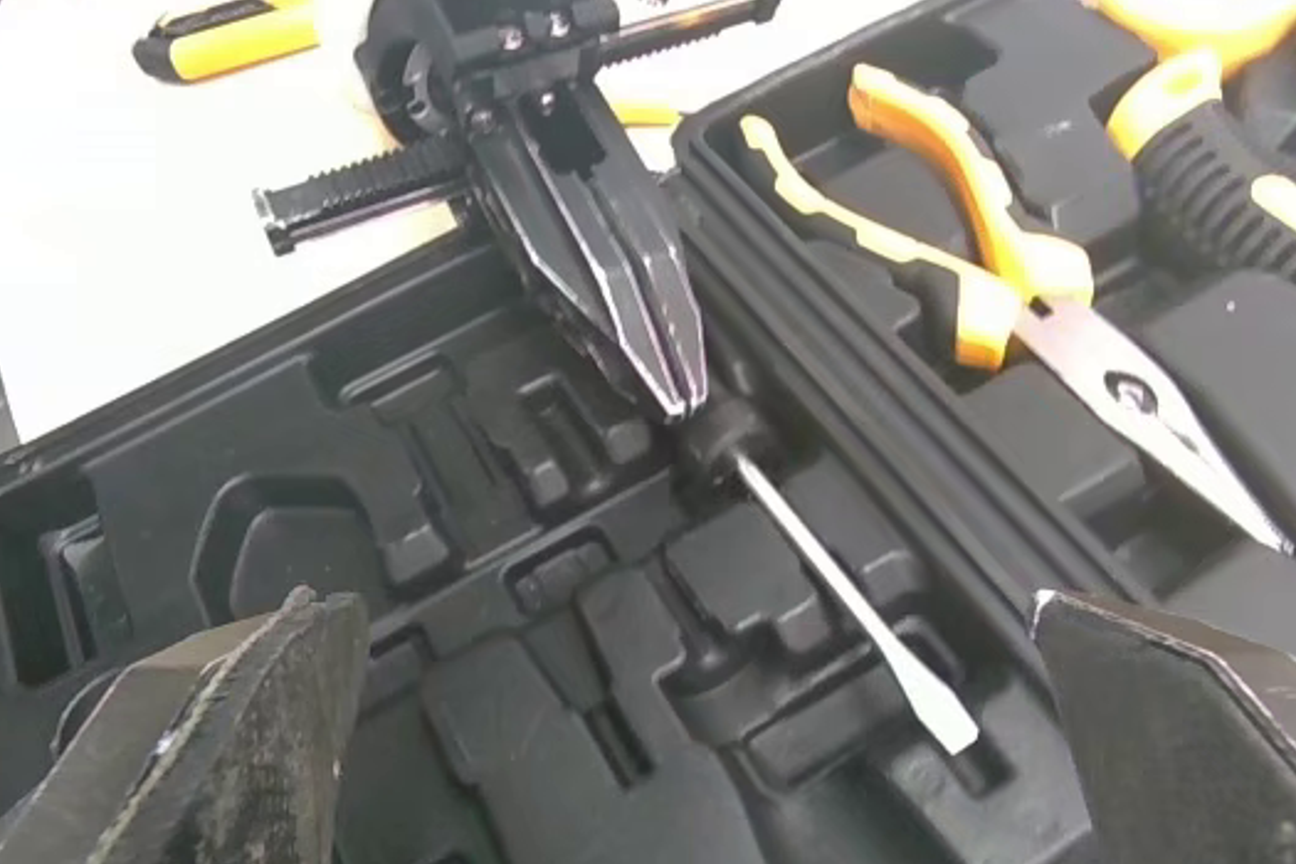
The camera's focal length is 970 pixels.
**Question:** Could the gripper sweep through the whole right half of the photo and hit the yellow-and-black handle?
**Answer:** no

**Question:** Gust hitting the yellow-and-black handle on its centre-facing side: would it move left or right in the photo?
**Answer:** left

